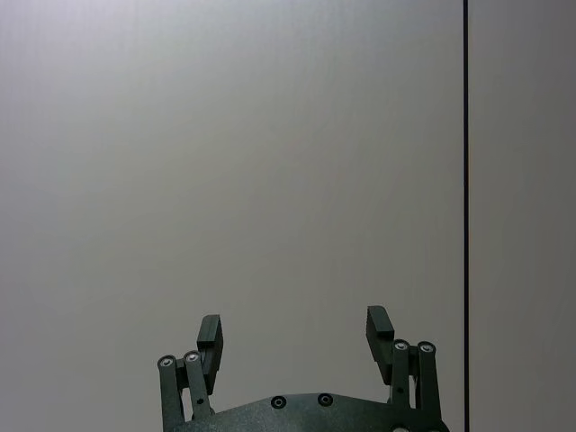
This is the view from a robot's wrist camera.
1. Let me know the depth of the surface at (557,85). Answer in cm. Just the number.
32.0
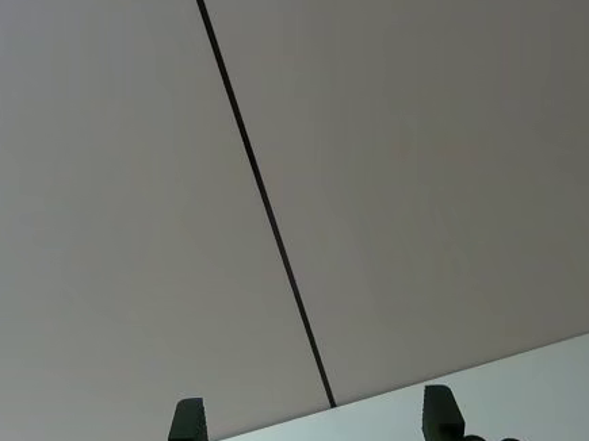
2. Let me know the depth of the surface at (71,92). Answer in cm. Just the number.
32.1
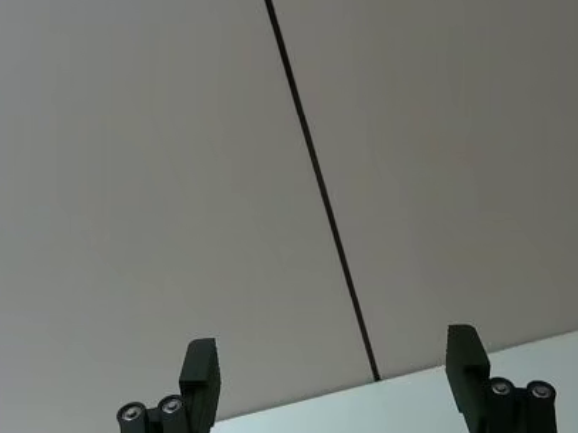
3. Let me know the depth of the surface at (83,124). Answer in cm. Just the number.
34.1
